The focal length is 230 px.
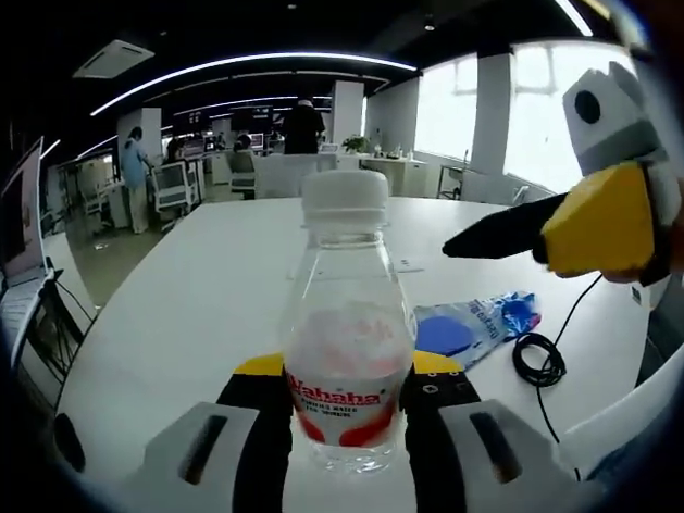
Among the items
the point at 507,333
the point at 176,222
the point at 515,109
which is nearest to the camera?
the point at 507,333

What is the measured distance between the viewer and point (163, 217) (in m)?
2.727

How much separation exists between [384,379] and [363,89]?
6421 millimetres

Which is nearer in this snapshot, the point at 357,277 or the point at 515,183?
the point at 357,277

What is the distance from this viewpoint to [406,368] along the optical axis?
77 mm

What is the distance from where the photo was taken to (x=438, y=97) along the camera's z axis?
3018 mm

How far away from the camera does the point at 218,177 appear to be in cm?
439.3

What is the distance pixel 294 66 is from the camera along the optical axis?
3713 mm

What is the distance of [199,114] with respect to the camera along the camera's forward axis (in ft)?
7.677

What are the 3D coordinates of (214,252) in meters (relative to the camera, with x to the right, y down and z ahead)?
(-0.328, -0.009, 0.527)

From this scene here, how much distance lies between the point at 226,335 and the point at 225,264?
22.1cm

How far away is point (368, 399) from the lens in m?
0.068

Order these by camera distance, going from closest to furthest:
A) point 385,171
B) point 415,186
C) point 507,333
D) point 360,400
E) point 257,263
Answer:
point 360,400
point 507,333
point 257,263
point 415,186
point 385,171

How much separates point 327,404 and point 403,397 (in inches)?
1.24

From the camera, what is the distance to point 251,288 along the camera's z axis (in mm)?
413

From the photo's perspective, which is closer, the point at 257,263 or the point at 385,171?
the point at 257,263

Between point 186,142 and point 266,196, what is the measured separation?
260.8 centimetres

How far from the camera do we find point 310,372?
0.069 m

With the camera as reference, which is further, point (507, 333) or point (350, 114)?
point (350, 114)

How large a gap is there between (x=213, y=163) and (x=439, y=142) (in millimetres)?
4630

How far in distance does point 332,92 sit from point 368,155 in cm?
309.0

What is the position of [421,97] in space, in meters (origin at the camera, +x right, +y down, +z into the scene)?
(1.532, -3.112, 3.490)

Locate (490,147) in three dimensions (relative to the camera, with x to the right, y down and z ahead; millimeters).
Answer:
(1862, -1369, 2187)
